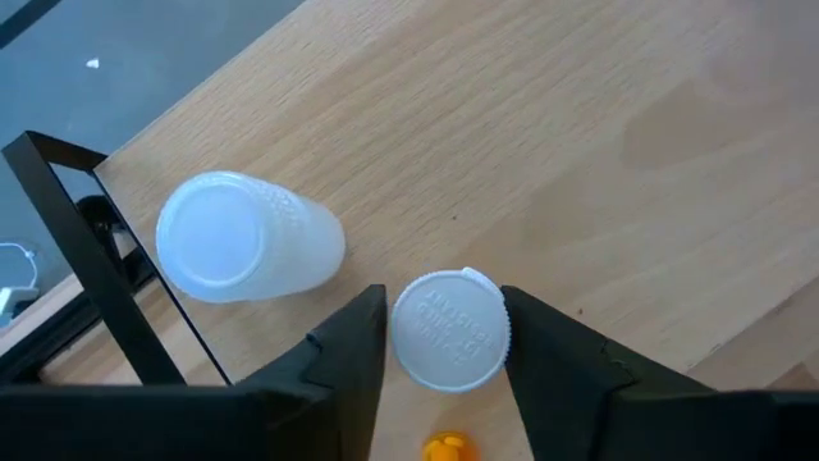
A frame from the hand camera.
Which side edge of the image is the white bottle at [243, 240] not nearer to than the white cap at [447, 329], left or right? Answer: right
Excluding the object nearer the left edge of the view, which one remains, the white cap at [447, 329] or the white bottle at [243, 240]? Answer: the white cap
